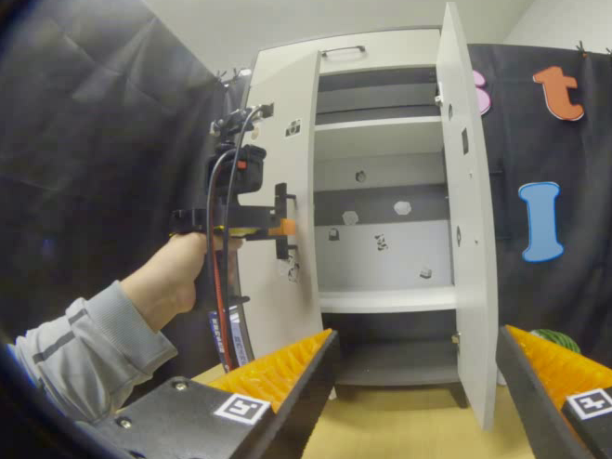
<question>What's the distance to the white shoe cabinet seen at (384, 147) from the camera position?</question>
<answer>Approx. 82.7 cm</answer>
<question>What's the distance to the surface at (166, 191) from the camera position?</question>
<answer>Approx. 112.5 cm</answer>
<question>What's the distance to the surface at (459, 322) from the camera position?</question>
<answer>Approx. 54.2 cm</answer>
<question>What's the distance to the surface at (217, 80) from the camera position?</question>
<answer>Approx. 121.9 cm</answer>
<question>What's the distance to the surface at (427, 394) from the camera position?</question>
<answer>Approx. 68.0 cm</answer>
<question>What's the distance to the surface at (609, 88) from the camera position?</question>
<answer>Approx. 57.5 cm</answer>
